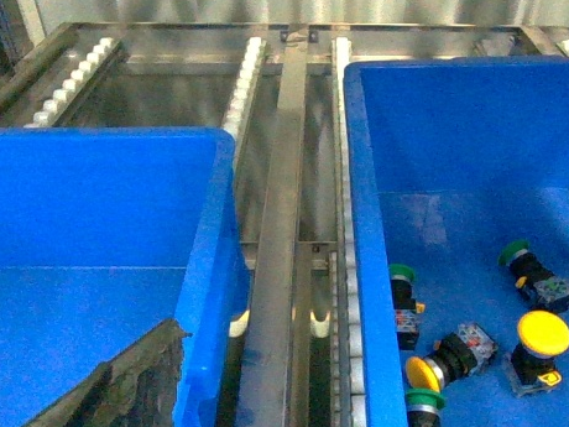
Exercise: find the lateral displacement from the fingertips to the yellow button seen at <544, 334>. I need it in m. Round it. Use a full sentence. The TCP must translate sideways to align with the yellow button seen at <544, 334>, by 0.15 m to the right.
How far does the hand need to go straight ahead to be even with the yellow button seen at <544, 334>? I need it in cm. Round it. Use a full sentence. Projected onto the approach axis, the distance from the fingertips to the yellow button seen at <544, 334> comes to 21 cm.
